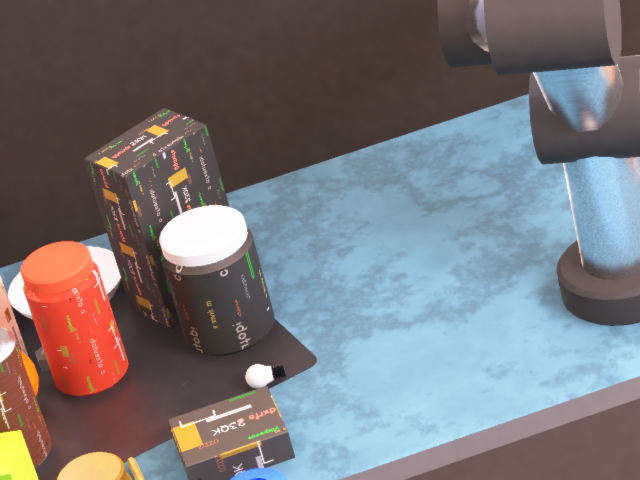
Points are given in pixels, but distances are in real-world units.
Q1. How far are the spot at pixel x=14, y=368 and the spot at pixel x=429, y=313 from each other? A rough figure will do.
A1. roughly 0.4 metres

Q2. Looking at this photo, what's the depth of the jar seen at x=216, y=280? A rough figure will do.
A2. roughly 2.1 metres

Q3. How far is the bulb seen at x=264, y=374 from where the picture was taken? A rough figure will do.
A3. roughly 2.1 metres

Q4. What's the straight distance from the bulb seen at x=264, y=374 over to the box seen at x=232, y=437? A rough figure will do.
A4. roughly 0.1 metres

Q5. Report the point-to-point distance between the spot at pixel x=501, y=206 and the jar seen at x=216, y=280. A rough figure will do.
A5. roughly 0.3 metres

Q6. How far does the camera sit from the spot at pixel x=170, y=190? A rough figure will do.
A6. roughly 2.2 metres

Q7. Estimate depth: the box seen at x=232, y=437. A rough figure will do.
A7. roughly 2.0 metres

